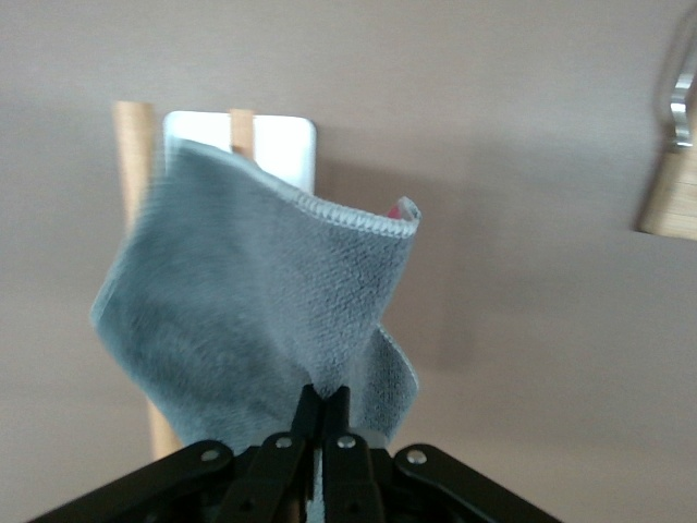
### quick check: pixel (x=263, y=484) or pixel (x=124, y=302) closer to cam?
pixel (x=263, y=484)

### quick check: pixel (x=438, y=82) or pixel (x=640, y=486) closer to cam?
pixel (x=438, y=82)

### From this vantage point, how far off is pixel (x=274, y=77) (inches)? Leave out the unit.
11.9

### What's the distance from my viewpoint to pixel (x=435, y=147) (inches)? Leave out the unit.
12.4

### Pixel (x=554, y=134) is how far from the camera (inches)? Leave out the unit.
12.3

